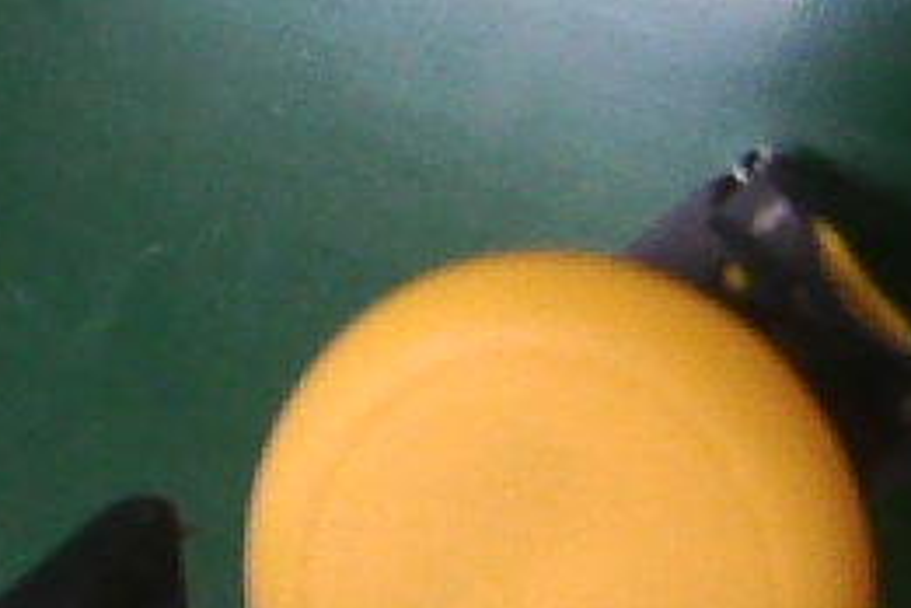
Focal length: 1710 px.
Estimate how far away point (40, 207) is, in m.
0.185
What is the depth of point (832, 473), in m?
0.099
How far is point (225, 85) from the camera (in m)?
0.180
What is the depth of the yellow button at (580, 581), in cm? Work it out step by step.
Actual size ≈ 3.7 cm
Edges: (249, 581), (870, 581)
Size in pixels = 870 − 249 = 621 px
Distance = focal length × actual size ÷ size in pixels = 1710 × 3.7 ÷ 621 = 10.2 cm
